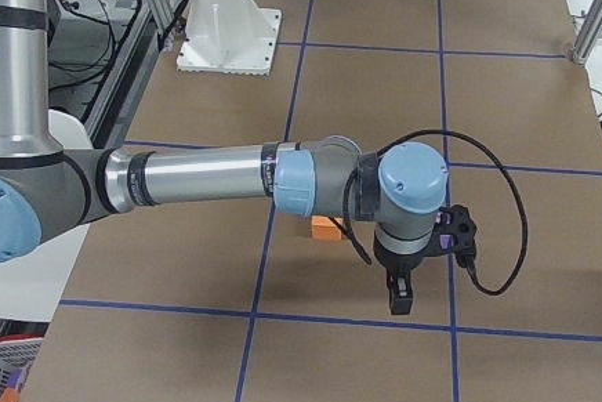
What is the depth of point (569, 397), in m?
0.932
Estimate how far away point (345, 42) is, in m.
1.486
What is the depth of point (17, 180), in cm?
57.4
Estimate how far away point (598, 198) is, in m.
1.180
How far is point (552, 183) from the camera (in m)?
1.201
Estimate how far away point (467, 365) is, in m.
0.961
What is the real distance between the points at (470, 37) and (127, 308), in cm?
114.5
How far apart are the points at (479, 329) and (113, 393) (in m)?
0.698
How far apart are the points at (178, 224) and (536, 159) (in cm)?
85.7
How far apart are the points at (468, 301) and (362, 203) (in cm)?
56.9
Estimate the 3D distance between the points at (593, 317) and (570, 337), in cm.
6.8
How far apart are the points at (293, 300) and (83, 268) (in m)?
0.451
